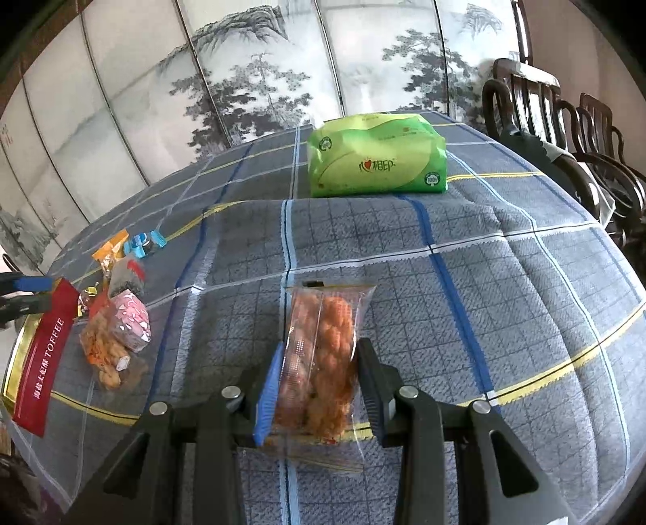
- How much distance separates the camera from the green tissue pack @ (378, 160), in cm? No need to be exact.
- approximately 19 cm
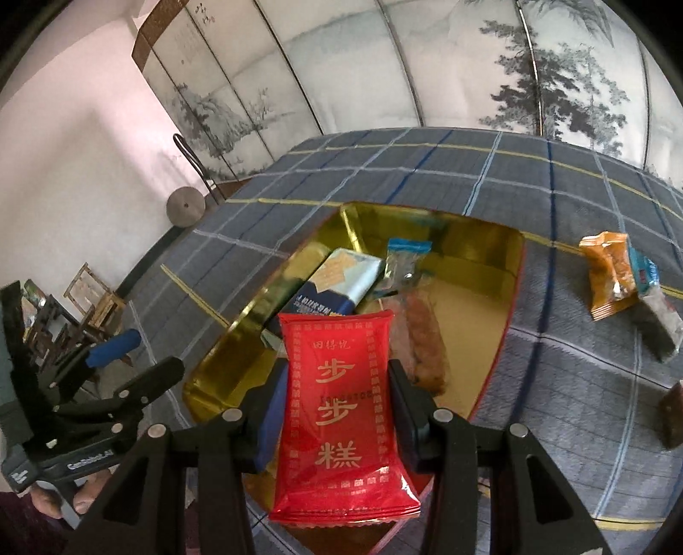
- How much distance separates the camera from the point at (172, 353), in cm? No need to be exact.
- approximately 28 cm
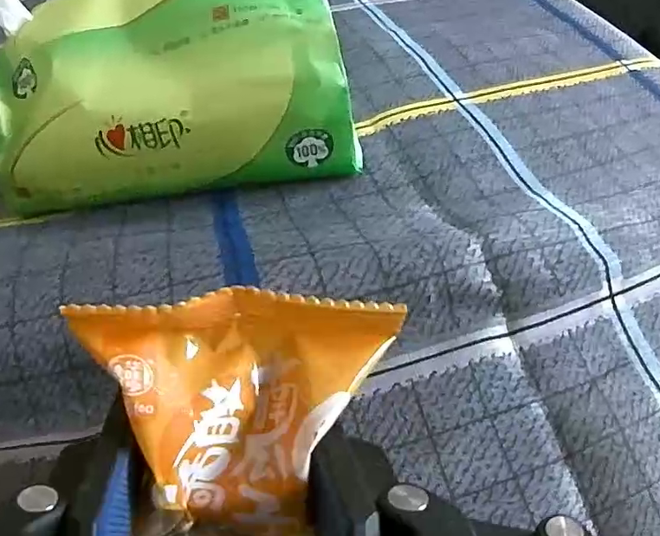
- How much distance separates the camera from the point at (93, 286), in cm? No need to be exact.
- approximately 14 cm
